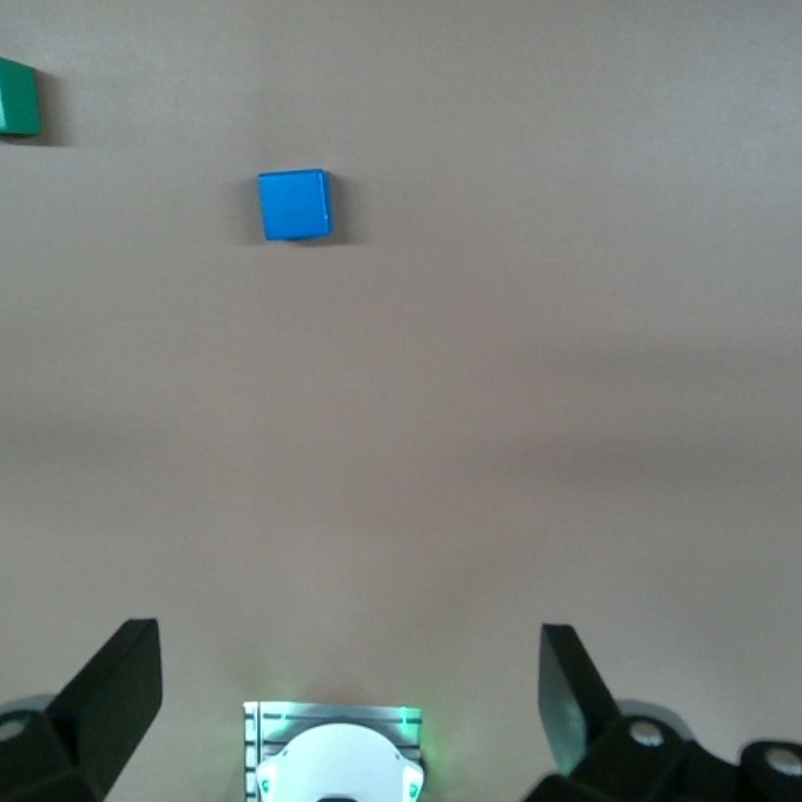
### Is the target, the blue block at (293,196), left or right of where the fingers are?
left

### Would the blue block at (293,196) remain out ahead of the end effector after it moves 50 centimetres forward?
nope

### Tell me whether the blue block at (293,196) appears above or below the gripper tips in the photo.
above

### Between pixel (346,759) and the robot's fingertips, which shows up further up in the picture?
the robot's fingertips

